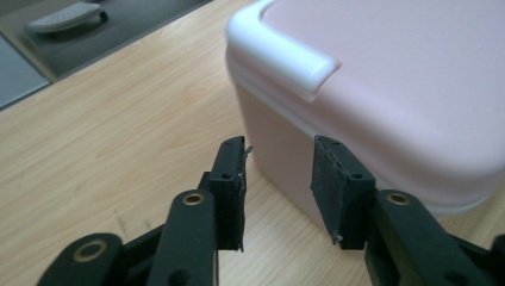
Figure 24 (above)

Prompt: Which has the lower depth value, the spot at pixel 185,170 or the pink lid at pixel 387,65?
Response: The pink lid at pixel 387,65.

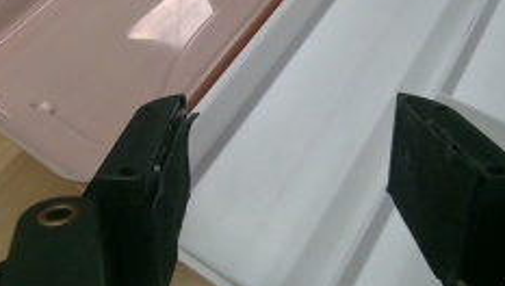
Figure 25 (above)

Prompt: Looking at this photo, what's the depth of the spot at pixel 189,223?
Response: 19 cm.

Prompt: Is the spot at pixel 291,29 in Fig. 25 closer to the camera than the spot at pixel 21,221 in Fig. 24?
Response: Yep.

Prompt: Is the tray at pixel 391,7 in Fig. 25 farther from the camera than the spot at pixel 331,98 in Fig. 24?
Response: Yep.

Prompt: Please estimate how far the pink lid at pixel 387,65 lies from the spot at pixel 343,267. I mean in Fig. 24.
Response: 16 cm.

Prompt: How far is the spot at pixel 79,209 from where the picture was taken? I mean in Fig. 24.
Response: 26 cm.

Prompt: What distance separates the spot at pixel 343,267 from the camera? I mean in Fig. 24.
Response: 21 cm.

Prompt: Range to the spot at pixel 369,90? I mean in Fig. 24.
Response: 13 cm.

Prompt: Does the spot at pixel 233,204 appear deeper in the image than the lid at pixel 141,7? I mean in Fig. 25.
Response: Nope.

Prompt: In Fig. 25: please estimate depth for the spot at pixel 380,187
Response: 20 cm.

